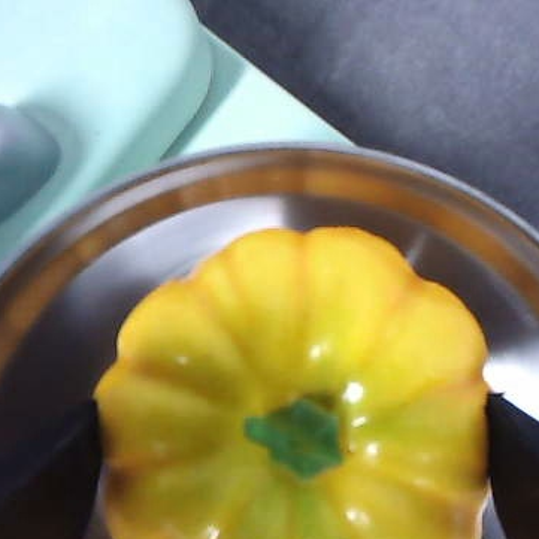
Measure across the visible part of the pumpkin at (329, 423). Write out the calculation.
True size ≈ 6.1 cm
Edges: (102, 423), (484, 423)
Size in the image = 484 − 102 = 382 px
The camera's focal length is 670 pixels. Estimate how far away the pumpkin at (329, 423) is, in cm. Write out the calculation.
Distance from the camera = focal length × true size / size in the image = 670 × 6.1 / 382 = 10.7 cm
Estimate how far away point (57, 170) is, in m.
0.191
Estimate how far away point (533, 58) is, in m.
0.289
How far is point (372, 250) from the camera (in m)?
0.115
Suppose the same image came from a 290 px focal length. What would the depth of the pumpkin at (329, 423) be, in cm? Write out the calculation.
Distance from the camera = focal length × true size / size in the image = 290 × 6.1 / 382 = 4.6 cm
